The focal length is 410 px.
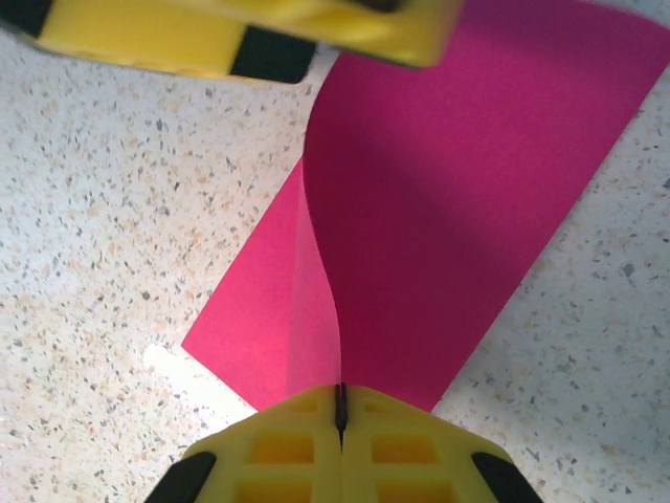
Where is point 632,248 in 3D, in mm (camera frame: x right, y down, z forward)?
(98, -2, 134)

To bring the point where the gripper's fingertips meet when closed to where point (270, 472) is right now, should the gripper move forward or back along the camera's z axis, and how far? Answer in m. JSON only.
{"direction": "back", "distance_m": 0.036}

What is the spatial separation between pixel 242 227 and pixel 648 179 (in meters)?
0.146

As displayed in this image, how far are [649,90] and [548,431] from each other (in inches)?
4.68

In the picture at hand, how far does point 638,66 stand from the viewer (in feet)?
0.451

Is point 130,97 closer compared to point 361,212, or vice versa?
point 361,212

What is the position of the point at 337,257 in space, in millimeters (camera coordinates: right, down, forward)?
(0, 1, 154)

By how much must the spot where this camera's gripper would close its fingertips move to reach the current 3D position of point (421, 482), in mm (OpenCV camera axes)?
(10, -4, -38)

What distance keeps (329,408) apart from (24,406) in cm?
18.0

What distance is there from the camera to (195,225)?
6.73 inches

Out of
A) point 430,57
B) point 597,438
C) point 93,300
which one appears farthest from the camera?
point 93,300

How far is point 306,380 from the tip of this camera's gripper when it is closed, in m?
0.063

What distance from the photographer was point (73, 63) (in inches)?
7.59

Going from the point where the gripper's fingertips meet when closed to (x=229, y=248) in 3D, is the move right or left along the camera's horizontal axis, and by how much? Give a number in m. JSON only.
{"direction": "left", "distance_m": 0.045}

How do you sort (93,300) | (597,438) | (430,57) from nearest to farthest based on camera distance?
(430,57), (597,438), (93,300)

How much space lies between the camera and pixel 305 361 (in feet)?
0.507

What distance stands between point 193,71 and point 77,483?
17.7cm

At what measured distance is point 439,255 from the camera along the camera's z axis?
0.146 metres

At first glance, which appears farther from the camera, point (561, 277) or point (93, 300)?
point (93, 300)

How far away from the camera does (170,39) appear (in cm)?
9.6

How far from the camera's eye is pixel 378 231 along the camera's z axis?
15.1 cm

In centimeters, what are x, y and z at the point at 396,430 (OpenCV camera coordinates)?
(1.0, 2.9, 6.9)

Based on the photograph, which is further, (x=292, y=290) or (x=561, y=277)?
(x=292, y=290)

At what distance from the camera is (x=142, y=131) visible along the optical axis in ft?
0.593

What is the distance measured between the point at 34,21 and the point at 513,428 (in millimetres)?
170

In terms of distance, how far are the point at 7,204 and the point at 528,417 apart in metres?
0.243

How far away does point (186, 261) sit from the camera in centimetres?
17.1
